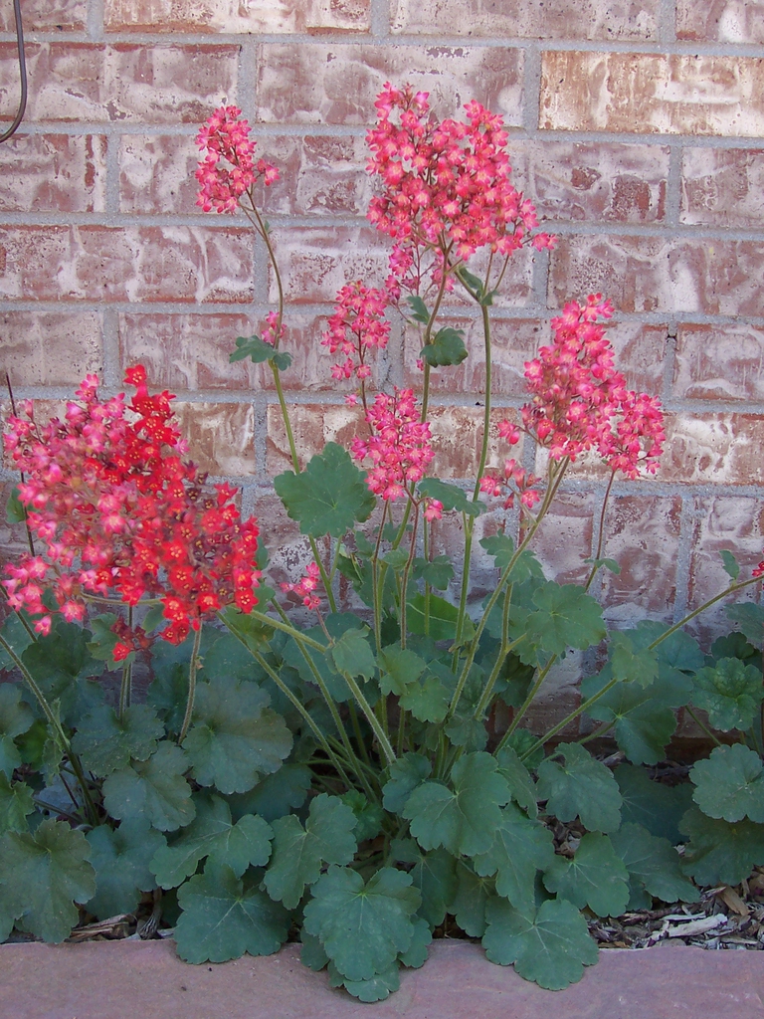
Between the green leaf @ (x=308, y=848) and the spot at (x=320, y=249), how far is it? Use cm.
~44.1 centimetres.

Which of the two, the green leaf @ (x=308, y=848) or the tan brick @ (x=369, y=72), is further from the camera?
The tan brick.

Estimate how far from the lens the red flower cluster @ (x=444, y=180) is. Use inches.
~27.1 inches.

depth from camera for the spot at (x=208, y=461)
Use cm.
~95.0 centimetres.

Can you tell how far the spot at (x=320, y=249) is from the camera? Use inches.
~36.1 inches.

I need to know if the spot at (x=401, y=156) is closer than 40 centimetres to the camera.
No.

